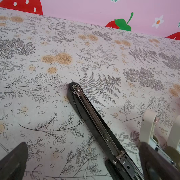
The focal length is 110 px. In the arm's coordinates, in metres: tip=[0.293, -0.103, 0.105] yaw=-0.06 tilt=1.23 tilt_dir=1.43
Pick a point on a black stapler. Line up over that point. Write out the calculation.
Black stapler: at (93, 115)
Spot straight below the gripper: (68, 170)
Error right in the picture ≈ 0.035 m
Error up in the picture ≈ 0.069 m
Picture right, in the arm's axes = (cos(yaw), sin(yaw)) = (cos(-0.06), sin(-0.06)) = (0.998, -0.060)
Picture up, in the arm's axes = (-sin(yaw), cos(yaw)) = (0.060, 0.998)
Move = error right * picture right + error up * picture up = 0.035 * (0.998, -0.060) + 0.069 * (0.060, 0.998) = (0.039, 0.067) m
Target = tip + move = (0.293, -0.103) + (0.039, 0.067) = (0.332, -0.036) m
Distance to move = sqrt(0.039^2 + 0.067^2) = 0.078 m
Lined up before the move (within 0.02 m)? 0.078 >= 0.02, so no
